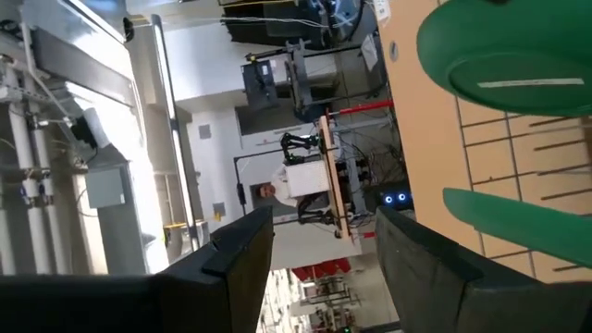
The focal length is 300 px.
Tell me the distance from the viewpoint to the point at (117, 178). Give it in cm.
254.0 cm.
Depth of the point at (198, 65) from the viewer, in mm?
4698 mm.
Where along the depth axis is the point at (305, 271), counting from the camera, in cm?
505.8 cm.
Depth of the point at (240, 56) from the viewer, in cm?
467.3 cm.
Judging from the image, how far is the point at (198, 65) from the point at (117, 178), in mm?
2757 mm.
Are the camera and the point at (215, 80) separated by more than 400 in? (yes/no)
No.
